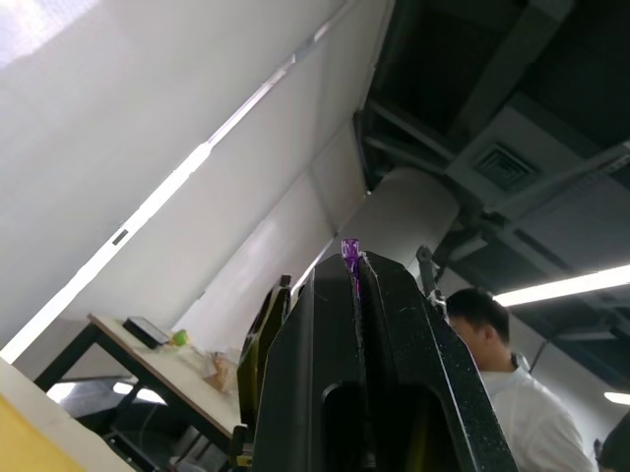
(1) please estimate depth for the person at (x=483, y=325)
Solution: 42.7 in
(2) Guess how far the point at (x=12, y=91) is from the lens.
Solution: 31.8 in
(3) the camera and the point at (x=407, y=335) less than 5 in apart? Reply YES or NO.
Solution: YES
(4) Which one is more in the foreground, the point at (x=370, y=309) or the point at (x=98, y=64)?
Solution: The point at (x=370, y=309)
